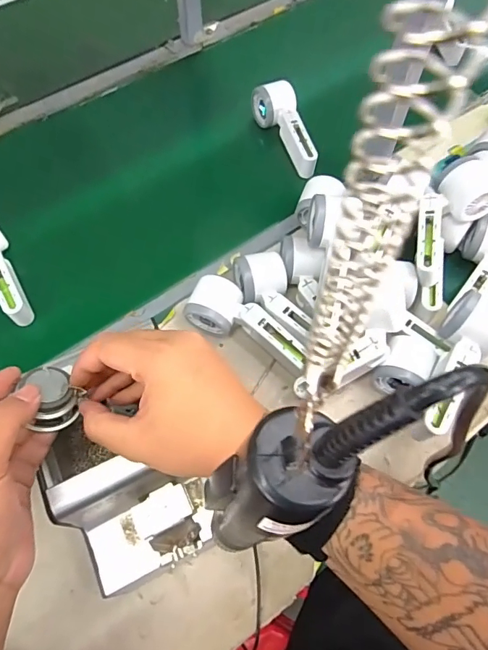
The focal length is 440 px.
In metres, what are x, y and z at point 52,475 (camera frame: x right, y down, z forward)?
(-0.144, 0.113, 0.333)

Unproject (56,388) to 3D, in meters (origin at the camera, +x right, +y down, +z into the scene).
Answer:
(-0.130, 0.044, 0.307)

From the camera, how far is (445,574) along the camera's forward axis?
0.820 ft

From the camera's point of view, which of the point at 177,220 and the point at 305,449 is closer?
the point at 305,449

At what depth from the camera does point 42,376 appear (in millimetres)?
311

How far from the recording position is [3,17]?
92.3cm

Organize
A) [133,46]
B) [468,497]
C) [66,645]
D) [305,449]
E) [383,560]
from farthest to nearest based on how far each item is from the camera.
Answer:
1. [468,497]
2. [133,46]
3. [66,645]
4. [383,560]
5. [305,449]

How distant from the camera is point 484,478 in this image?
1.286 meters

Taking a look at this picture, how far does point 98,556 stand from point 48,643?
4.79 inches

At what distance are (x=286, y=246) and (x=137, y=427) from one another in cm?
32.8

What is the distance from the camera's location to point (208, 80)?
2.814 feet

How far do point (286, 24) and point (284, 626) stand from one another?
104.8cm

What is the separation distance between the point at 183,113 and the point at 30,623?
793 millimetres

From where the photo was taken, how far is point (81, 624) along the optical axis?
1.328ft

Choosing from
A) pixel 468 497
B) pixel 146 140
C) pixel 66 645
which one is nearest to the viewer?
pixel 66 645

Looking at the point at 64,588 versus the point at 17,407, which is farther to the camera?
the point at 64,588

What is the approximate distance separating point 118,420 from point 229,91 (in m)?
0.770

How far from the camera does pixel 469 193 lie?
1.706 feet

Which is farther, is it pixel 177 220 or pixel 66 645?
pixel 177 220

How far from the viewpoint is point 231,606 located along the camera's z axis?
0.408 meters

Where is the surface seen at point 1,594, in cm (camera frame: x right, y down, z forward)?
(-14.0, 15.6, 25.7)

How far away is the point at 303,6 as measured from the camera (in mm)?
908

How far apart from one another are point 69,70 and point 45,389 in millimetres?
821
